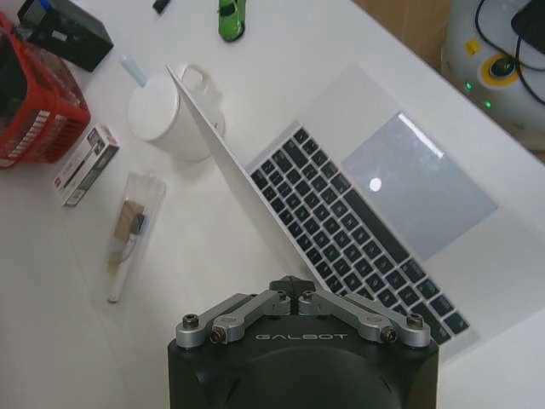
The distance between the lens and the small carton @ (x=85, y=164) is 56.1 cm.
The photo places point (x=494, y=204) at a depth of 31.5 cm.
Out of point (x=420, y=268) and point (x=325, y=160), closest to the camera is point (x=420, y=268).
Point (x=194, y=39) and point (x=509, y=223) differ in depth, and the closer of them is point (x=509, y=223).
